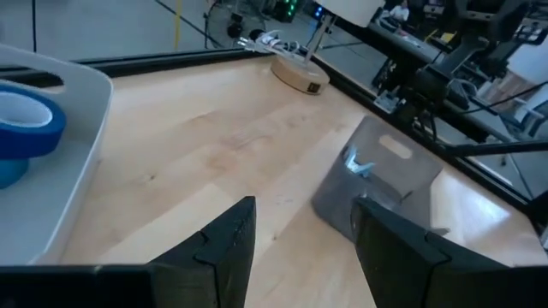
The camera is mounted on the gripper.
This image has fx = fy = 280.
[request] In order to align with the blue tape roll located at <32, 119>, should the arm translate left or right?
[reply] Left
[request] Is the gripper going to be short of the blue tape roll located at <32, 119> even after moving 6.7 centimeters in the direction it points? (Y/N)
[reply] Y
